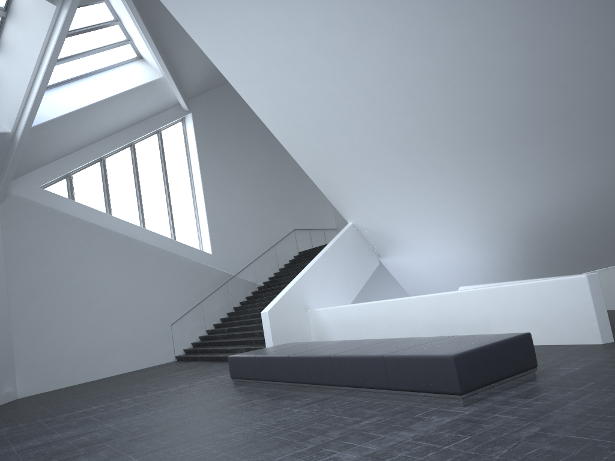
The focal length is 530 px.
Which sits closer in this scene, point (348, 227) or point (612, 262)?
point (612, 262)

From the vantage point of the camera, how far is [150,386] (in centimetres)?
1238

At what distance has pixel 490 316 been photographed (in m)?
9.90

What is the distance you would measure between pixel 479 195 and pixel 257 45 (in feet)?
20.5

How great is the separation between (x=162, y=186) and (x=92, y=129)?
12.7 ft

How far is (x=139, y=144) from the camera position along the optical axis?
20192mm

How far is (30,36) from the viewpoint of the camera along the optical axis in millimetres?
12596

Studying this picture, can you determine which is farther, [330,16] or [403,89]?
[403,89]

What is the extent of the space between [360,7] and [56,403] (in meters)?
10.8

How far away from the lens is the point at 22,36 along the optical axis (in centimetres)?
1263

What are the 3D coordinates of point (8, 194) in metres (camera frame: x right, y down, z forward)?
(-8.75, -1.05, 15.60)

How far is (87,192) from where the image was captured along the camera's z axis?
18177 mm

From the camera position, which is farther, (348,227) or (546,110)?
(348,227)

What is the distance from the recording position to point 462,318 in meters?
10.4

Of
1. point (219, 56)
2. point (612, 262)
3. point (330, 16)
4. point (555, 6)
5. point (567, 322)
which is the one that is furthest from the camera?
point (219, 56)

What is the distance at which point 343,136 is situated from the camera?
13.6 m

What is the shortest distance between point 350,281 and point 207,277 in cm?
614

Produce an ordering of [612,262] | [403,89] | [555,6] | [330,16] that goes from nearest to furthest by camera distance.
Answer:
1. [555,6]
2. [330,16]
3. [403,89]
4. [612,262]

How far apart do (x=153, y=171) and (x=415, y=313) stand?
12822 millimetres

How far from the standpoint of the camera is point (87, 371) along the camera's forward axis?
16.3 m

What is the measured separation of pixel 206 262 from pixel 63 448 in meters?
13.6

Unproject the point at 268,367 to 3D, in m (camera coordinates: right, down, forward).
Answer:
(-0.67, 2.36, 9.19)

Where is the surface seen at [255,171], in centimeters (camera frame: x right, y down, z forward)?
(-233, -262, 2387)
